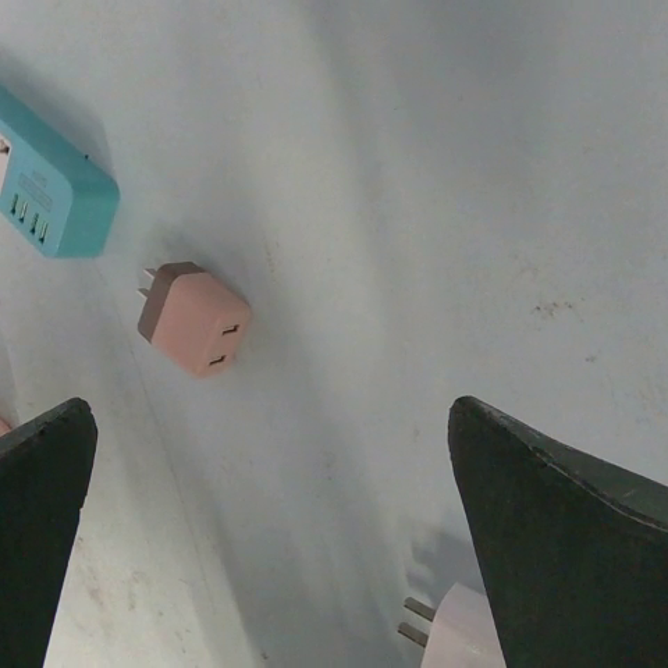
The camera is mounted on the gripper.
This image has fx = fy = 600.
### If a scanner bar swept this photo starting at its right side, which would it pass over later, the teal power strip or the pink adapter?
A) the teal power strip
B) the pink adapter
A

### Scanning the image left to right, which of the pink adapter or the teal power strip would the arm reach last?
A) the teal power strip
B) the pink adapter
B

